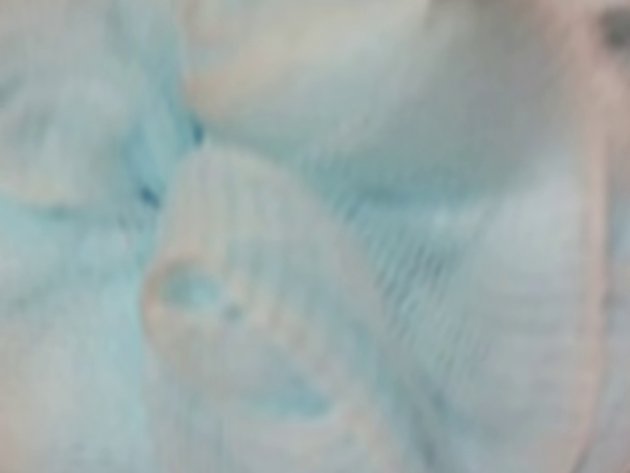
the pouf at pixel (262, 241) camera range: 14 cm
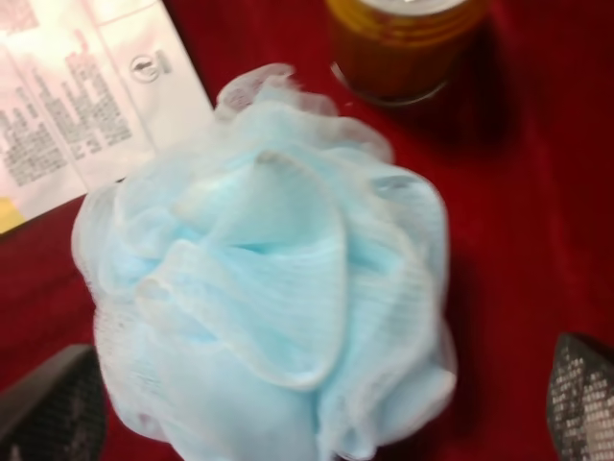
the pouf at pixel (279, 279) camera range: 17 cm
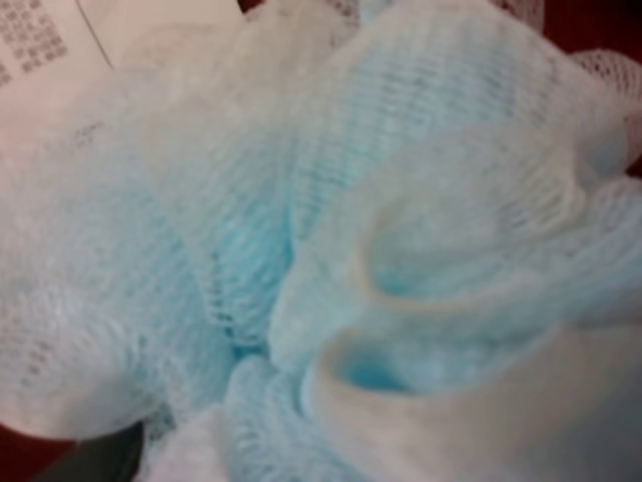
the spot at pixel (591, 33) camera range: 13 cm
